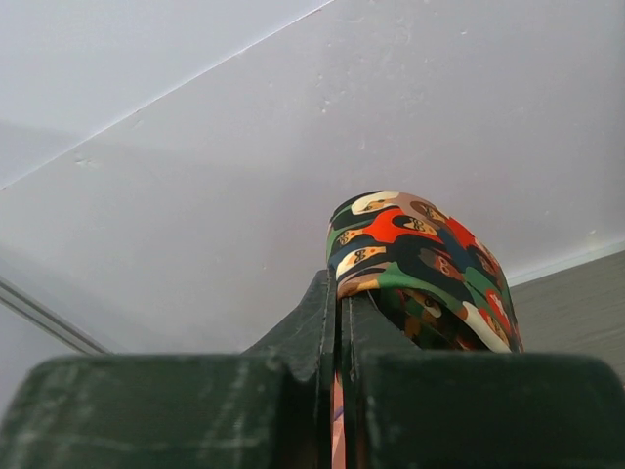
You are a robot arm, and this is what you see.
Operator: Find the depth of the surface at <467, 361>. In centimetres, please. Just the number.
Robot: 3.3
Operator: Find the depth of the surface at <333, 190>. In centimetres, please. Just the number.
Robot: 70.1
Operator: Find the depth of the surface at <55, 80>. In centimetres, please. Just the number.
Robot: 62.1
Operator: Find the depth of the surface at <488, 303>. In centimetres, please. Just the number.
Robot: 14.0
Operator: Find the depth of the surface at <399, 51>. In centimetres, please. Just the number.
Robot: 55.4
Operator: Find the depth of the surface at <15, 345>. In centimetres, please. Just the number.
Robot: 88.0
